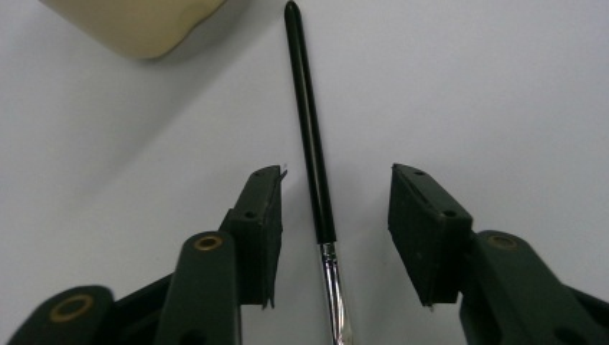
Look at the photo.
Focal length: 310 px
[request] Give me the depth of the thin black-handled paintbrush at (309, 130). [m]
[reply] 0.126m
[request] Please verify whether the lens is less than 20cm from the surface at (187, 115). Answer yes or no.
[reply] yes
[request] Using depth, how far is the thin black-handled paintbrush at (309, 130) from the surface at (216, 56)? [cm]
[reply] 5.5cm
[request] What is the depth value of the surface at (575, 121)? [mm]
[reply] 118mm
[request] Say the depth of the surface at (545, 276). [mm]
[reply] 58mm
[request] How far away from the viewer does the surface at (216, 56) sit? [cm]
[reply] 13.9cm
